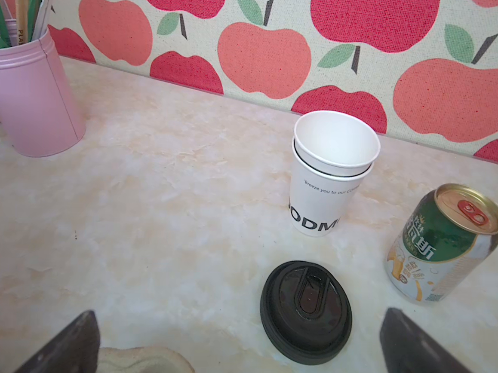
With respect to the black lid, does a leftward slide of the gripper in the camera image move it toward it or away from it?
[1] toward it
[2] away from it
2
In the camera image, which side of the black lid, left or right, is the one nearer the gripper?
[1] right
[2] left
2
